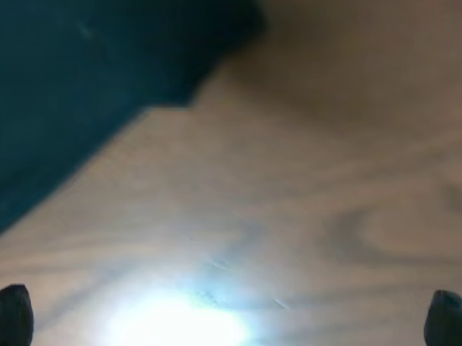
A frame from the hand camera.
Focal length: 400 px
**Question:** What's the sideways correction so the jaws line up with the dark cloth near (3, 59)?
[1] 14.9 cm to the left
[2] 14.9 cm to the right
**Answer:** 1

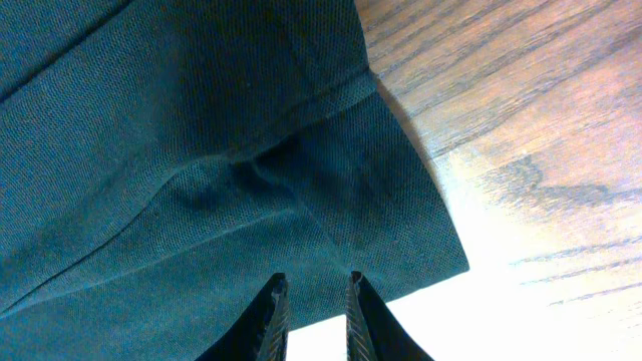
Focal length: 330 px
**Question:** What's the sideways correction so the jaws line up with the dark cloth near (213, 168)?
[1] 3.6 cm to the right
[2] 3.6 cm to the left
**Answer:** 2

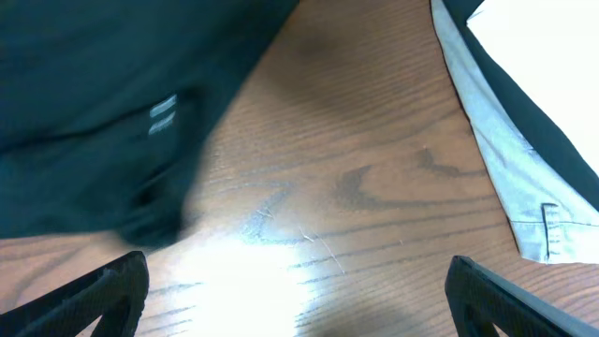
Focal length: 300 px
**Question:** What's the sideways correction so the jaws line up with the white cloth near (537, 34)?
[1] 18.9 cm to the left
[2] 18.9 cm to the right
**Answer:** 2

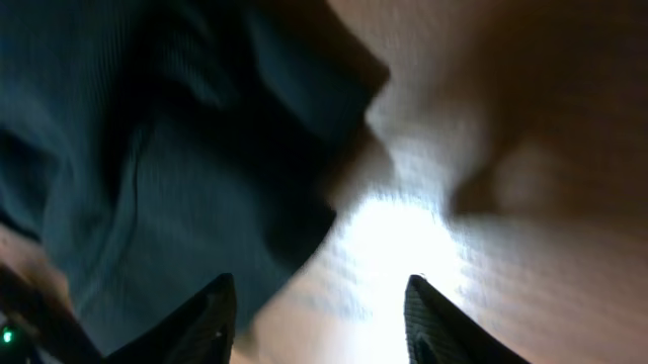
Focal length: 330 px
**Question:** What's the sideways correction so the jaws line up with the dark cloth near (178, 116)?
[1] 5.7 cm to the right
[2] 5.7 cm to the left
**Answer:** 2

